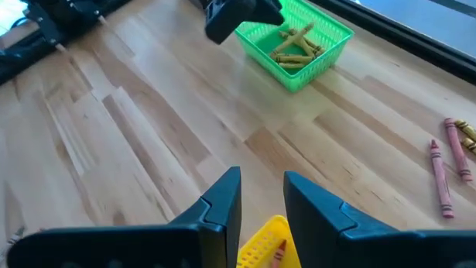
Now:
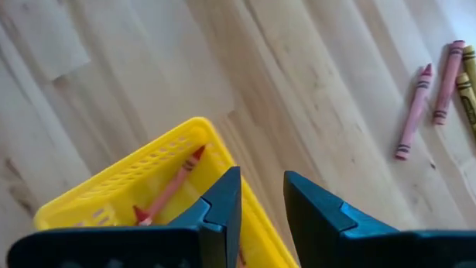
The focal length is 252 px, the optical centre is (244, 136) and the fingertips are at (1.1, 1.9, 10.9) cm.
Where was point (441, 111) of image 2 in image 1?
[464, 170]
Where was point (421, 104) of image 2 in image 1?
[441, 169]
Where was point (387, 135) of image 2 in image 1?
[426, 200]
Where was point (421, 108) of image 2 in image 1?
[443, 172]
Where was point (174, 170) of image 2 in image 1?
[270, 261]
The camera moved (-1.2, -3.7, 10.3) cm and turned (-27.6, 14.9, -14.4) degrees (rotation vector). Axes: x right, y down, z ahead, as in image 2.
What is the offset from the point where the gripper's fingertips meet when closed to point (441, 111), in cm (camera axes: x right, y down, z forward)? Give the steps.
Match in image 1: (464, 170)
Lens distortion: small
Without the rotation = (464, 170) rotated by (27.6, -14.9, 14.4) degrees = (371, 90)
Disparity in x = 371 - 441 = -70 px
Pixels from centre = 371 - 244 = 127 px
Depth = (focal length * move right - pixels from centre * move ahead) / disparity = (252 * (-1.2) - 127 * 10.3) / (-70) = (-302.4 - 1308.1) / (-70) = -1610.5 / (-70) = 23.0 cm
Right of the camera ≈ 18.2 cm
Down from the camera ≈ -2.3 cm
From the fingertips = (right, down, depth) - fingertips = (18.2, -2.3, 23.0) - (1.1, 1.9, 10.9) = (17.1, -4.2, 12.1) cm
Is that point where the fingertips would close? no
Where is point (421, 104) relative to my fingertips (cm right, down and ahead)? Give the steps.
Match in image 1: (441, 169)
Lens distortion: small
Without the rotation = (441, 169) rotated by (27.6, -14.9, 14.4) degrees = (355, 84)
Disparity in x = 355 - 421 = -66 px
Pixels from centre = 355 - 244 = 111 px
Depth = (focal length * move right - pixels from centre * move ahead) / disparity = (252 * (-1.2) - 111 * 10.3) / (-66) = (-302.4 - 1143.3) / (-66) = -1445.7 / (-66) = 21.9 cm
Right of the camera ≈ 15.6 cm
Down from the camera ≈ -2.8 cm
From the fingertips = (right, down, depth) - fingertips = (15.6, -2.8, 21.9) - (1.1, 1.9, 10.9) = (14.5, -4.7, 11.0) cm
Is that point where the fingertips would close? no
